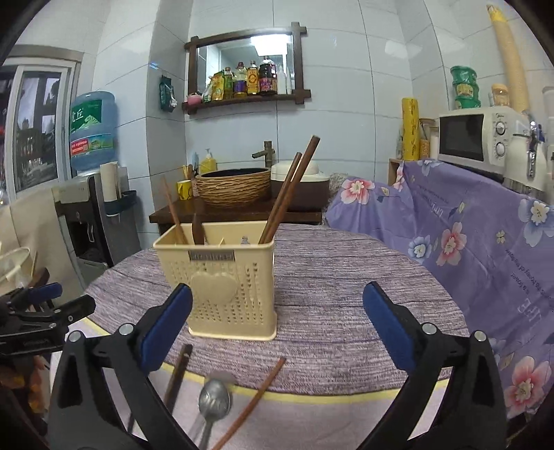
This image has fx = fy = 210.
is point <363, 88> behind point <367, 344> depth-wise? yes
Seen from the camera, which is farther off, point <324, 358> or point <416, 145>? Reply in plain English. Looking at point <324, 358> and point <416, 145>, the one further back is point <416, 145>.
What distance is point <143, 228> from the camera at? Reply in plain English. The depth of point <143, 228> is 100.4 centimetres.
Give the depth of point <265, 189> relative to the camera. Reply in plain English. The depth at point <265, 189> is 95.9 centimetres.
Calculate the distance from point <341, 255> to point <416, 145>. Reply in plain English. In the real scene, point <341, 255> and point <416, 145> are separated by 89.4 centimetres, point to point.
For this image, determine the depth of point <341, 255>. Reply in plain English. From where the picture was taken, point <341, 255> is about 49.2 centimetres away.
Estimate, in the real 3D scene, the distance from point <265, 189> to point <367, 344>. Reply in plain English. The actual distance between point <265, 189> and point <367, 344> is close to 80.6 centimetres.
